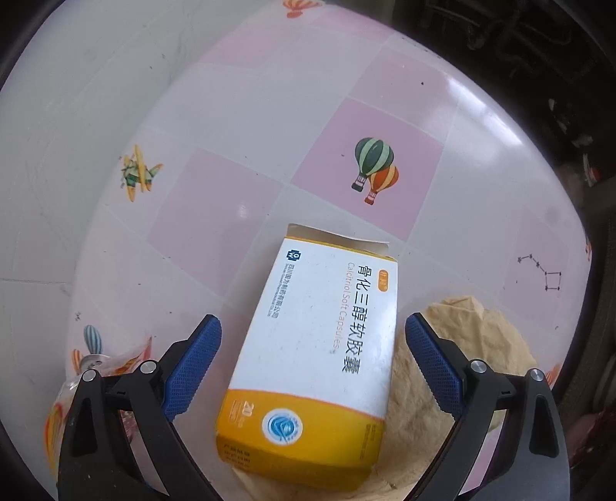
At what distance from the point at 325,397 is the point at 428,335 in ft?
0.155

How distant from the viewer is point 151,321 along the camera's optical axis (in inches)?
5.23

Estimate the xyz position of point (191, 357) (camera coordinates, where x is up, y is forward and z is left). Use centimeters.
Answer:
(-3.9, 7.3, 4.7)

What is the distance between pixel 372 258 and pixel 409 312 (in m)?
0.049

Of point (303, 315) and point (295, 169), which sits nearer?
point (303, 315)

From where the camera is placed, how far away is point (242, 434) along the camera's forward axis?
0.194ft

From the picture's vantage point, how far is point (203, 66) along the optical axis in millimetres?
153

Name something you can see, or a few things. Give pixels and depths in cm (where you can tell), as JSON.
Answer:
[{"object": "kitchen table", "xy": [385, 96], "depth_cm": 14.5}, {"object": "medicine box", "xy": [327, 347]}, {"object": "crumpled brown paper bag", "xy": [462, 339]}]

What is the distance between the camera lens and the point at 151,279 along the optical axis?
13.6cm

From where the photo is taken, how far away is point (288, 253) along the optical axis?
0.106 metres

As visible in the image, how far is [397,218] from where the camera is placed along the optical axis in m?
0.136

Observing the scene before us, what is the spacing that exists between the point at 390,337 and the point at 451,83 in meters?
0.221

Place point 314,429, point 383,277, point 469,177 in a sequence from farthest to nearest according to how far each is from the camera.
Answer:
point 469,177, point 383,277, point 314,429

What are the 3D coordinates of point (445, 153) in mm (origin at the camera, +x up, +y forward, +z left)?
(72, 140, -94)

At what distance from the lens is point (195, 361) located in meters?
0.076

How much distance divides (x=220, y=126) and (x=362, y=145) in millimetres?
104

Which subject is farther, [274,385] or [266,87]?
[266,87]

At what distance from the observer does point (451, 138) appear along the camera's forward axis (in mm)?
141
